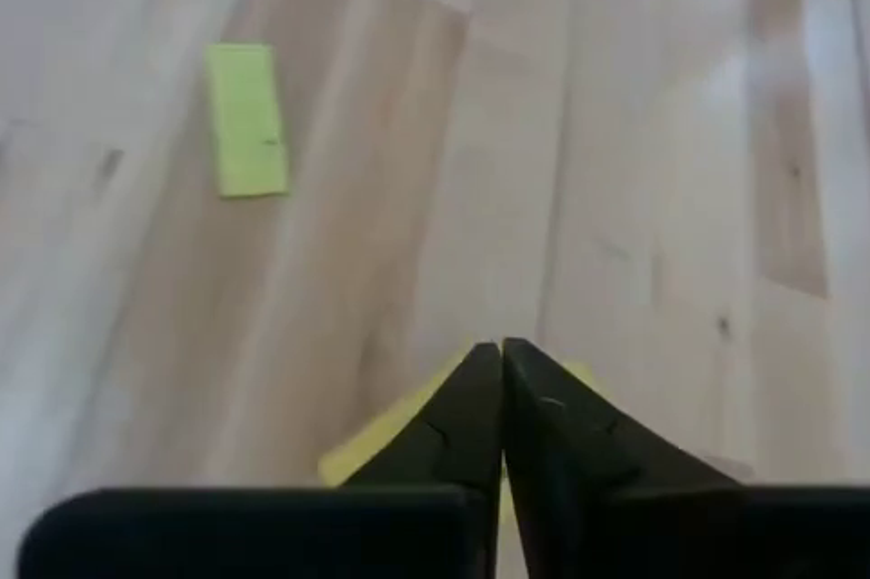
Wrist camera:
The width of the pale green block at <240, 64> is 2.0 centimetres.
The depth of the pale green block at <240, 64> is 18.4 centimetres.
